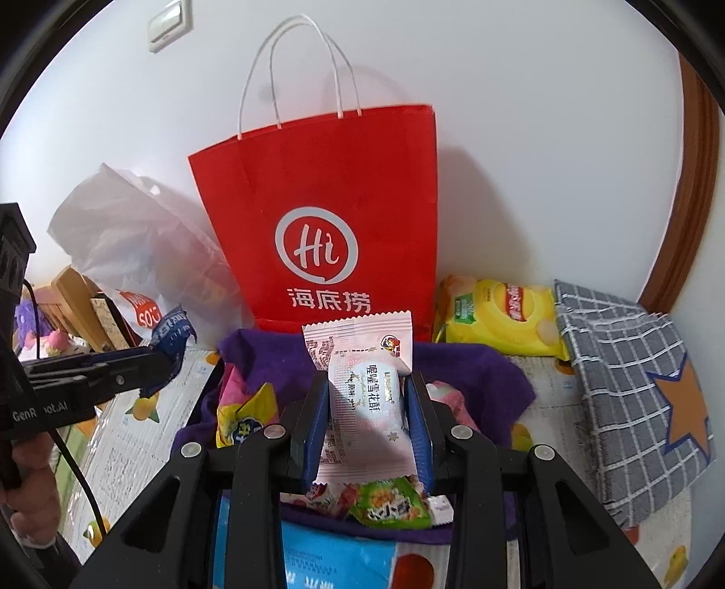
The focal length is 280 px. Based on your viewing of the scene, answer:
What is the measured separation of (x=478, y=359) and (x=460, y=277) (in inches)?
4.87

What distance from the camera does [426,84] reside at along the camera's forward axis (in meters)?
0.23

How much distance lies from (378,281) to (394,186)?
0.10 meters

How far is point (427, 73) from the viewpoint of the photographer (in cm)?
22.5

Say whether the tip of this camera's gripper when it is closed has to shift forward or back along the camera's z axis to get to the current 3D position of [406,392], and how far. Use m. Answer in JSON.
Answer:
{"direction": "back", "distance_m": 0.019}

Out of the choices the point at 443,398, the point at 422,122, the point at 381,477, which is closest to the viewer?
the point at 381,477

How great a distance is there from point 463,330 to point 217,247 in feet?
1.14

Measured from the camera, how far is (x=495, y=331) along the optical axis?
0.31m

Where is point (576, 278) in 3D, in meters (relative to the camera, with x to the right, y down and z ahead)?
(0.338, -0.048, 0.360)

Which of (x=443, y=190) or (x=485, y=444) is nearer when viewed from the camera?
(x=485, y=444)

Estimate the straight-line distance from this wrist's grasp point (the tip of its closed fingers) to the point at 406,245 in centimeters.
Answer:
14.2

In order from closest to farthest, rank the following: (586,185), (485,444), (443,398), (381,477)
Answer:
(485,444) < (381,477) < (443,398) < (586,185)

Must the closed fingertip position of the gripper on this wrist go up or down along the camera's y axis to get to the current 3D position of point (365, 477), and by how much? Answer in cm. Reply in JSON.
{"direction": "down", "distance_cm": 3.4}

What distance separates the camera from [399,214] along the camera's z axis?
21.5 centimetres

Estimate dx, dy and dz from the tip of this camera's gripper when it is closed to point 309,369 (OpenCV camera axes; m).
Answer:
(-0.074, 0.039, 0.206)

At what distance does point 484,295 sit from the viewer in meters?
0.34

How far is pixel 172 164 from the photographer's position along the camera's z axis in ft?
1.04

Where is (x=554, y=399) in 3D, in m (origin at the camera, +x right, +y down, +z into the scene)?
(0.220, 0.108, 0.263)

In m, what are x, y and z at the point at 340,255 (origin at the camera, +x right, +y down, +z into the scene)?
(-0.025, -0.049, 0.255)

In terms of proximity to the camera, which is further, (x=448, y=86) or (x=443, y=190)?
(x=443, y=190)

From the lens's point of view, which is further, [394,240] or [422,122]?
[394,240]

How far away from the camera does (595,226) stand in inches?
11.82

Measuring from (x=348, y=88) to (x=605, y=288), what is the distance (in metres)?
0.50

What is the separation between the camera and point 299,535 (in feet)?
0.50

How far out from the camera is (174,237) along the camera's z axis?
0.28 meters

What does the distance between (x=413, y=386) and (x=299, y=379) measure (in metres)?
0.25

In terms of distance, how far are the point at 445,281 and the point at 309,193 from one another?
0.23m
